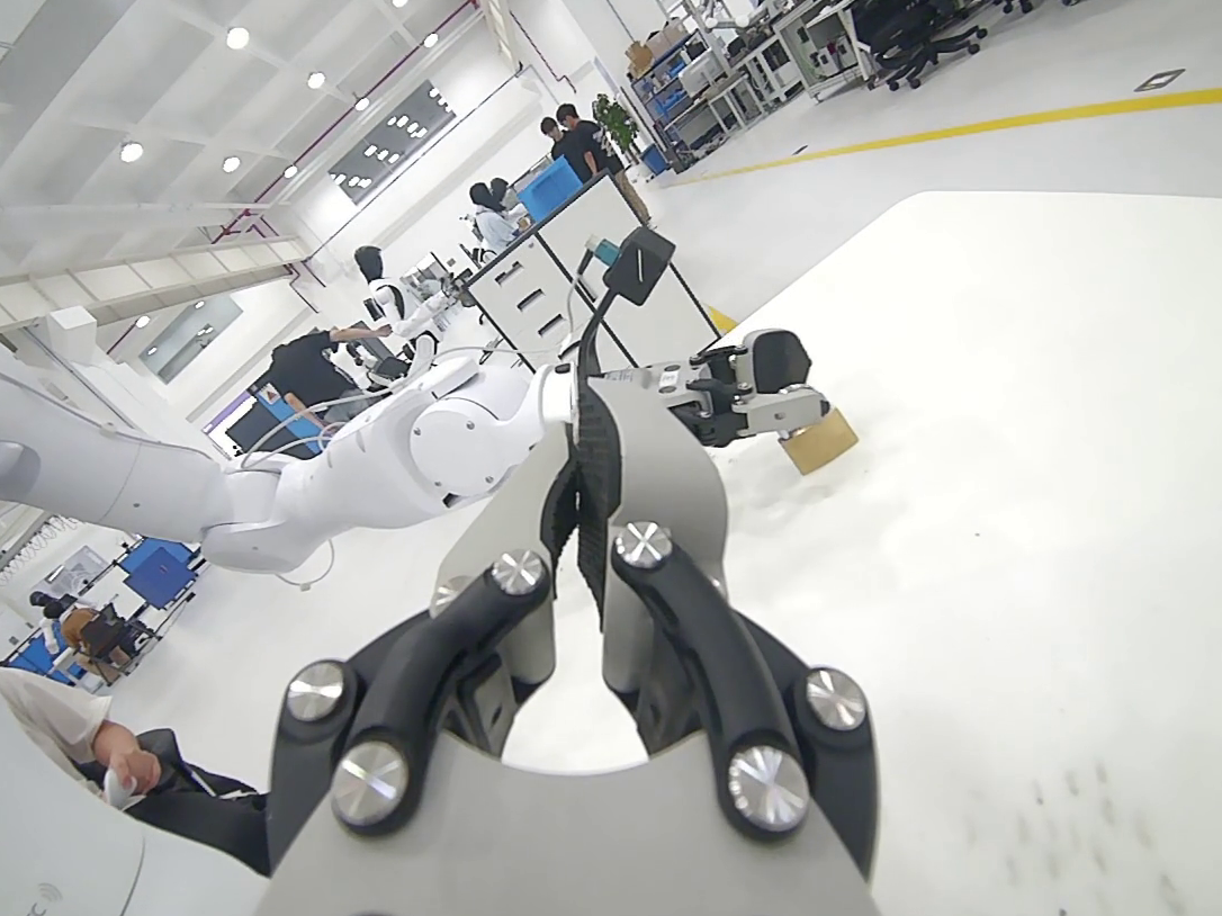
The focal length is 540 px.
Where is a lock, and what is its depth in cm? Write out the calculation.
Location: (823, 437)
Endpoints: (792, 461), (849, 424)
Size in the image = sqrt((849 - 792)^2 + (461 - 424)^2) = 68 px
Physical size: about 4.4 cm
Depth = focal length * physical size / size in the image = 540 * 4.4 / 68 = 34.9 cm
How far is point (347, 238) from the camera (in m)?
5.635
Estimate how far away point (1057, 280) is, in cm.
34.9
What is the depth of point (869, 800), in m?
0.058
